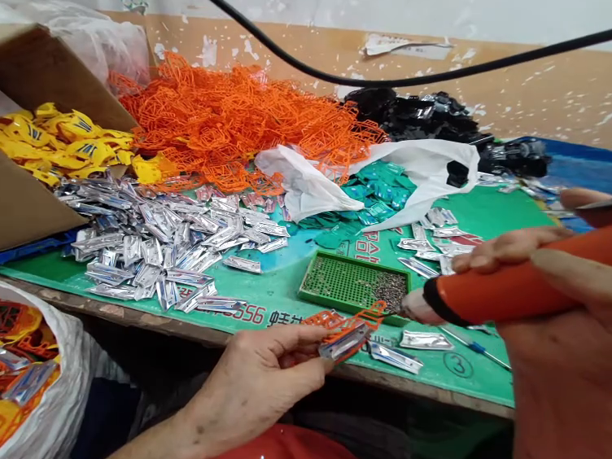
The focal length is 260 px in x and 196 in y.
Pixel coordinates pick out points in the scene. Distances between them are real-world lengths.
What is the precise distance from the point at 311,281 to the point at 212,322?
0.144m

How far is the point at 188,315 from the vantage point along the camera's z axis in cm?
31.4

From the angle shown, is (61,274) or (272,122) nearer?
(61,274)

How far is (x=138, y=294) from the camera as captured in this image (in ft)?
1.038

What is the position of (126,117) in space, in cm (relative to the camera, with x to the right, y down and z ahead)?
(-36.6, -30.3, 46.1)

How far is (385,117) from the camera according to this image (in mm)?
661

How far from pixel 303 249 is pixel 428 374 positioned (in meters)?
0.241

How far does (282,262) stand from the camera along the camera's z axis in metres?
0.397

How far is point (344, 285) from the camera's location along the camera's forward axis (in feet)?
1.229

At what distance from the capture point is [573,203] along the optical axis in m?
0.155

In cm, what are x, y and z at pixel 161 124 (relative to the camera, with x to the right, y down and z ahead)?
(-32.5, -31.0, 51.8)

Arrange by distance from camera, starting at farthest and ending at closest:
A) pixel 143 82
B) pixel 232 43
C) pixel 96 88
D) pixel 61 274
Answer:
1. pixel 232 43
2. pixel 143 82
3. pixel 96 88
4. pixel 61 274

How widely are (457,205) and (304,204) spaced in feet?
1.150

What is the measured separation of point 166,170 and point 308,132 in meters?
0.318

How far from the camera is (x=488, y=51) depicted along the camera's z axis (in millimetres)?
650

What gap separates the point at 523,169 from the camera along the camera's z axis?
72.8cm

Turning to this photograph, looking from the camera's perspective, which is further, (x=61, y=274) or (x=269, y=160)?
(x=269, y=160)

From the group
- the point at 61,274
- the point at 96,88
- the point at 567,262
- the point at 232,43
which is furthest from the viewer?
the point at 232,43

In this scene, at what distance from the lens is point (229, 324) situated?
316 mm

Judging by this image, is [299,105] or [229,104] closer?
[229,104]

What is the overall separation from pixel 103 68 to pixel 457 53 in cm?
82.8

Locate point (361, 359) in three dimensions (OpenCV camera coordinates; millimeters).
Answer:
(58, 190, 313)

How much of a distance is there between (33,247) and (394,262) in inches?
20.78
